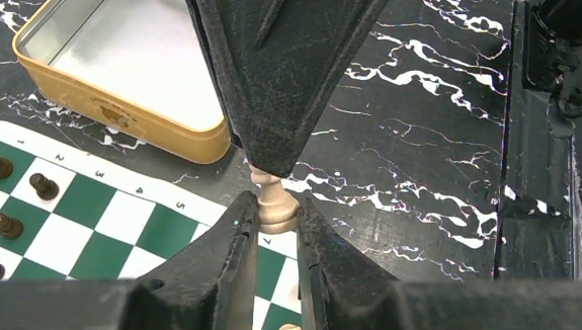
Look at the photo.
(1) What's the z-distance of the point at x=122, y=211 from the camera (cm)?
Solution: 34 cm
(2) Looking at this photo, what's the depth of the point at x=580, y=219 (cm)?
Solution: 39 cm
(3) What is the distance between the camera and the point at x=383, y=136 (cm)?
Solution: 41 cm
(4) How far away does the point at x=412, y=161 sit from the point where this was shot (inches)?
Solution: 16 in
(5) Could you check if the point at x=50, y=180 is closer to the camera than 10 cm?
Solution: No
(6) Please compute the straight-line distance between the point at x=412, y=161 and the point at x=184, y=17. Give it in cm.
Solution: 26 cm
